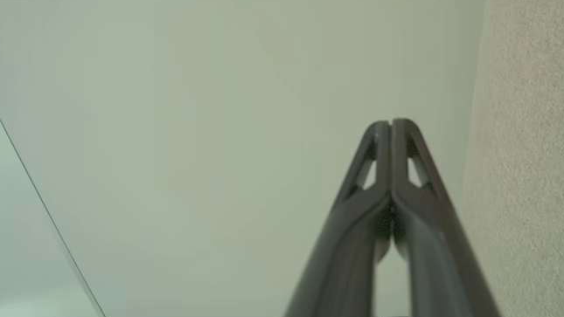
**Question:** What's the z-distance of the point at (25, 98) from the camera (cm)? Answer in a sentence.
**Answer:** The depth of the point at (25, 98) is 92.2 centimetres.

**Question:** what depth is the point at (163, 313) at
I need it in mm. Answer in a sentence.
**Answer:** The distance between the lens and the point at (163, 313) is 1308 millimetres.

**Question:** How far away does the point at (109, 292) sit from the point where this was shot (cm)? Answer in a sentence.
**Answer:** The point at (109, 292) is at a depth of 127.1 centimetres.

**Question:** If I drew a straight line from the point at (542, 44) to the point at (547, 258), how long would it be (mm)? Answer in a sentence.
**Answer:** The point at (547, 258) lies at a distance from the point at (542, 44) of about 151 millimetres.

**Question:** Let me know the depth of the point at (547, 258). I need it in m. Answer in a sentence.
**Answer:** The range from the camera to the point at (547, 258) is 0.283 metres.

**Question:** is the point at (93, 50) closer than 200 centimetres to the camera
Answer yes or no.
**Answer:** Yes

